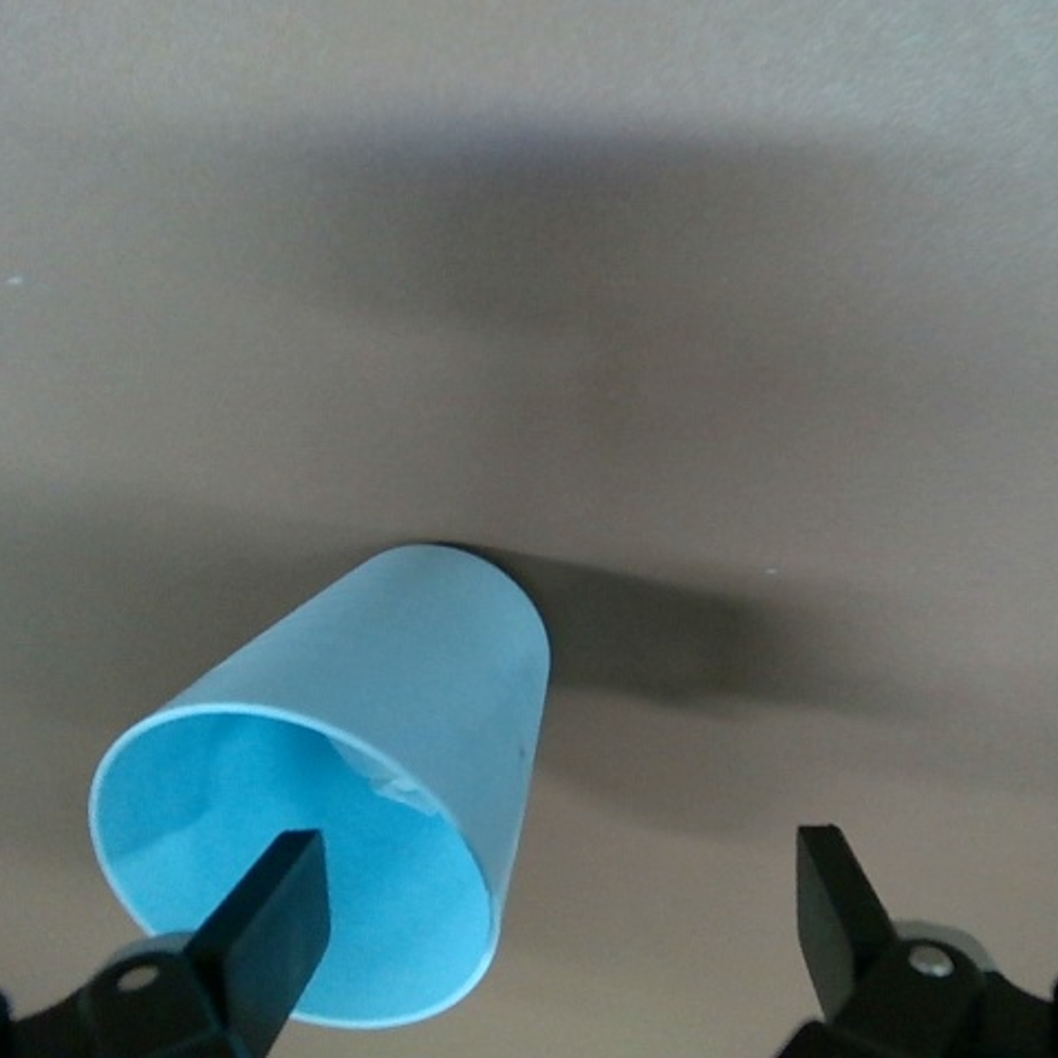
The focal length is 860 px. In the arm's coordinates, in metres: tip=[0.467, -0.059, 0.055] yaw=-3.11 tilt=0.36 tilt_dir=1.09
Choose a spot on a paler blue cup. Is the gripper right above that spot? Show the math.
Paler blue cup: pixel (378, 717)
Going straight down, the gripper lands at: (619, 664)
Error right in the picture ≈ -0.028 m
Error up in the picture ≈ 0.035 m (measured parallel to the ground, though from here the point appears below the landing spot)
Picture right, in the arm's axes = (cos(yaw), sin(yaw)) = (cos(-3.11), sin(-3.11)) = (-1.000, -0.032)
Picture up, in the arm's axes = (-sin(yaw), cos(yaw)) = (0.032, -1.000)
Move = error right · picture right + error up · picture up = -0.028 · (-1.000, -0.032) + 0.035 · (0.032, -1.000) = (0.029, -0.034) m
New position = tip + move = (0.467, -0.059) + (0.029, -0.034) = (0.496, -0.093) m
Length of the move = √(0.029² + (-0.034)²) = 0.045 m
Lined up (within 0.02 m)? 0.045 ≥ 0.02, so no
